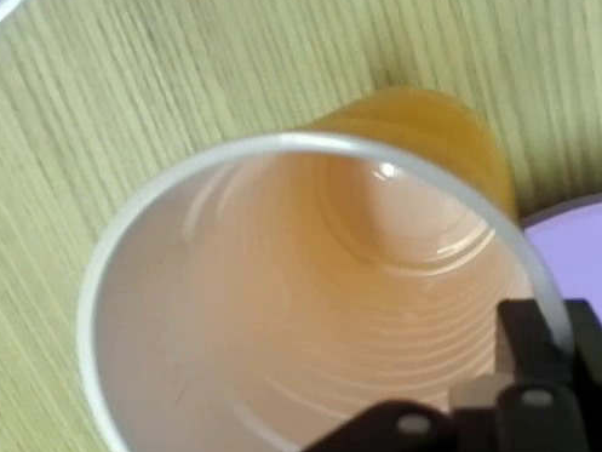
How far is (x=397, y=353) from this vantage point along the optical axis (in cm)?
22.7

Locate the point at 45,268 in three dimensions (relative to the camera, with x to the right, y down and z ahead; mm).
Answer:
(-95, 16, 345)

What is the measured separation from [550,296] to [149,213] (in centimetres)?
7.1

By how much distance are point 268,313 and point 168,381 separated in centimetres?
4.0

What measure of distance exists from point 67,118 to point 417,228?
13.2 cm

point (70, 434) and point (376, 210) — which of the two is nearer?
point (376, 210)

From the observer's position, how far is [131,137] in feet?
1.045

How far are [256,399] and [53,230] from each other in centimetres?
16.5

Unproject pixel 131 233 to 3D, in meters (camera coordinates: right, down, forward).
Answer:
(-0.029, 0.001, 0.159)

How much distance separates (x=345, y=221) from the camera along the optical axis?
25.8 cm

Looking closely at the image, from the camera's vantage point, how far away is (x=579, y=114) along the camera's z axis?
29.8 centimetres

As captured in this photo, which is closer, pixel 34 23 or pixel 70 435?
pixel 34 23

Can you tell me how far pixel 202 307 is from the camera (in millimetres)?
194

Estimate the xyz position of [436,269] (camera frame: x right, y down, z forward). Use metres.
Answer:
(0.041, 0.013, 0.261)

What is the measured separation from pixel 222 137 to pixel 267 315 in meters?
0.115

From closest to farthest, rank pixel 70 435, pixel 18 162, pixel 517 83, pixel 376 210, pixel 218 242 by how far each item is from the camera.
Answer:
pixel 218 242 → pixel 376 210 → pixel 517 83 → pixel 18 162 → pixel 70 435

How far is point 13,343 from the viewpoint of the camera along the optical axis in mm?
361

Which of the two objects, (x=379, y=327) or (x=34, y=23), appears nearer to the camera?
(x=379, y=327)

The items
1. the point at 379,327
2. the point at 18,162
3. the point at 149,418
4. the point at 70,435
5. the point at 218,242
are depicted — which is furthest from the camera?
the point at 70,435

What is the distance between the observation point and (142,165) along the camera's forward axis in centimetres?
32.3

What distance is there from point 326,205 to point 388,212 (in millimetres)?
21

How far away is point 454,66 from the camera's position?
0.969 feet

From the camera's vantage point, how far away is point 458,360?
218 mm
